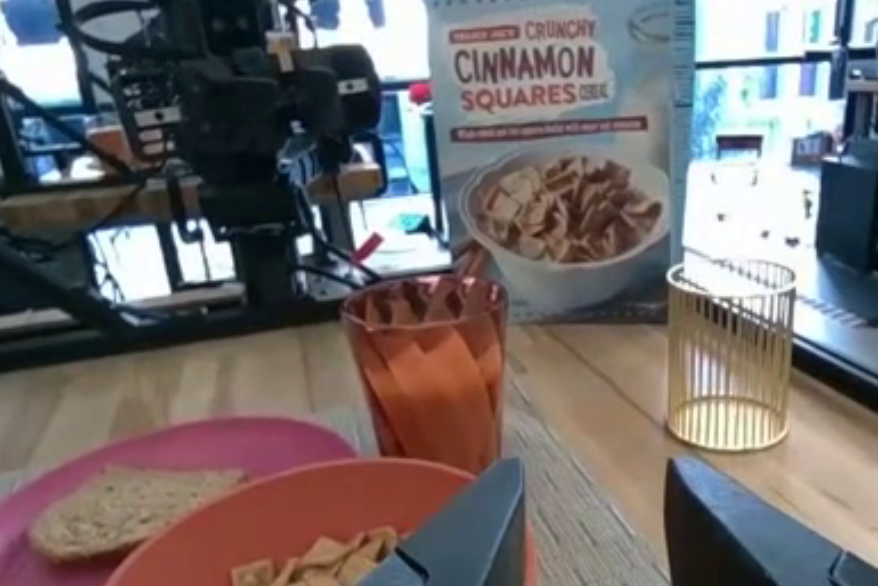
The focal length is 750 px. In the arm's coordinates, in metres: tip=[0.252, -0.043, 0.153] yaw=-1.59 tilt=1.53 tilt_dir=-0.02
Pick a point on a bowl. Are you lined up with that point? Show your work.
Bowl: pixel (272, 582)
Going straight down, the gripper lands: below the image
Offset right in the image ~ -0.125 m
Offset up in the image ~ 0.152 m
Image right, in the arm's axes = (cos(yaw), sin(yaw)) = (cos(-1.59), sin(-1.59)) = (-0.019, -1.000)
Image up, in the arm's axes = (-sin(yaw), cos(yaw)) = (1.000, -0.019)
Move = offset right * image right + offset up * image up = -0.125 * (-0.019, -1.000) + 0.152 * (1.000, -0.019) = (0.154, 0.122) m
New position = tip + move = (0.252, -0.043) + (0.154, 0.122) = (0.406, 0.079) m
Distance to move = sqrt(0.154**2 + 0.122**2) = 0.196 m
Lined up (within 0.02 m)? 0.196 >= 0.02, so no
